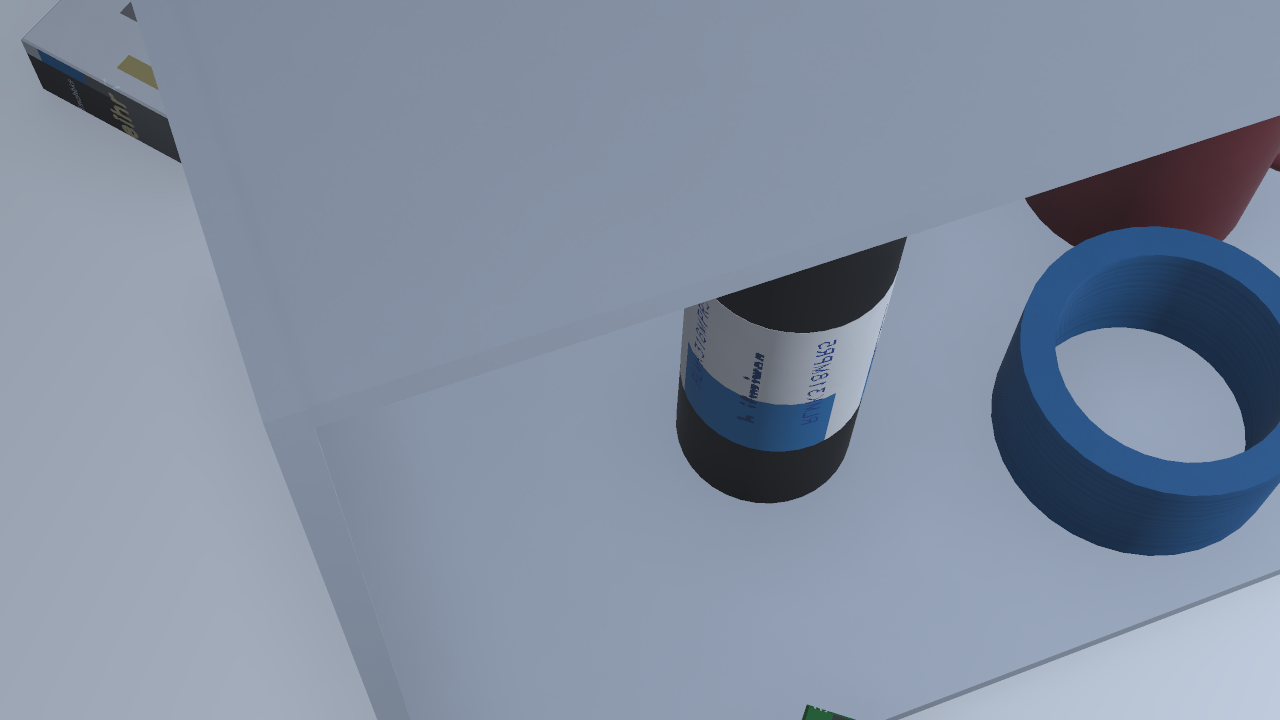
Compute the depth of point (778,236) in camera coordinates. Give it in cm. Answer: 26.3
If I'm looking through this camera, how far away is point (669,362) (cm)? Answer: 60.5
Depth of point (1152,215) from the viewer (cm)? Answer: 60.0
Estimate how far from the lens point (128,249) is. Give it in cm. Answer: 63.2
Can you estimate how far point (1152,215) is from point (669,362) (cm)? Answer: 17.5
